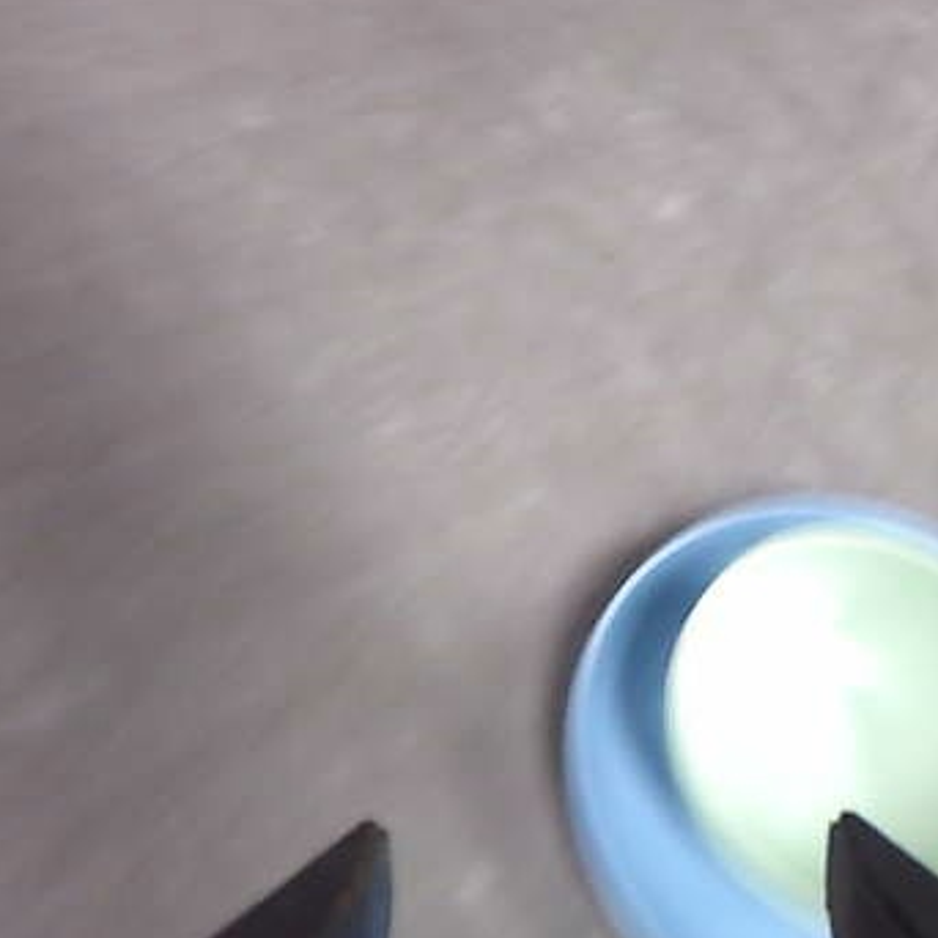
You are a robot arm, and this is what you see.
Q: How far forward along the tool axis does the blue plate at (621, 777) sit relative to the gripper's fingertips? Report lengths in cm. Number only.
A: 25.9
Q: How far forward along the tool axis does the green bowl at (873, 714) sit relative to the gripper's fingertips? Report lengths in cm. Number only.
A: 30.1
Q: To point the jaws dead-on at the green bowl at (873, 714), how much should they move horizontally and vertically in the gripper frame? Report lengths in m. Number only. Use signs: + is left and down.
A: (-0.094, 0.143)
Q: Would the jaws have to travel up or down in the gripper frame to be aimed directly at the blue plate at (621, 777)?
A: down
